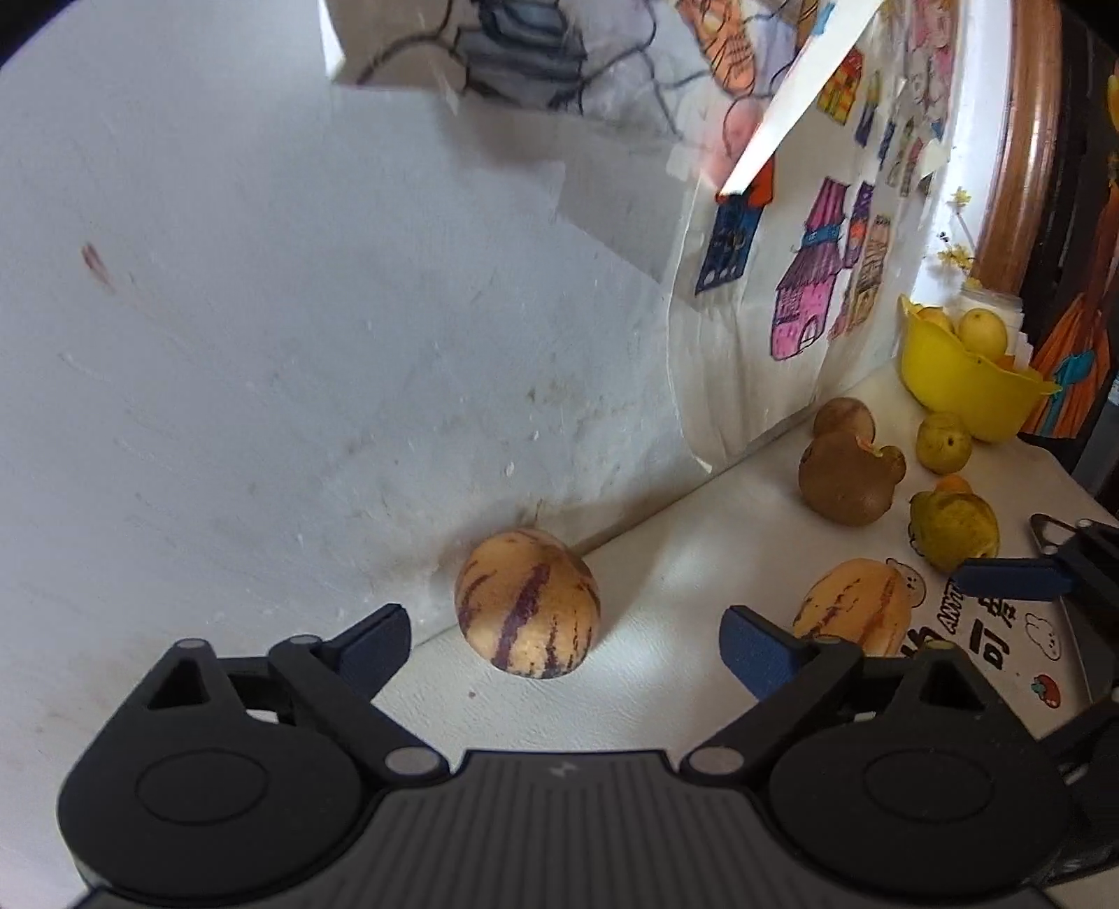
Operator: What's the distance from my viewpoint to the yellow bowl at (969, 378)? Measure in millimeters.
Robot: Roughly 386 millimeters.
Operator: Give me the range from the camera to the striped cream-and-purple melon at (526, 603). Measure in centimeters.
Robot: Roughly 15.5 centimeters.
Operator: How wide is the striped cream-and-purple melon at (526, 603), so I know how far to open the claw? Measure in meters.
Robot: Roughly 0.050 meters.
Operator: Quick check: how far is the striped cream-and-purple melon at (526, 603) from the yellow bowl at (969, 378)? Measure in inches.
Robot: Roughly 19.3 inches.
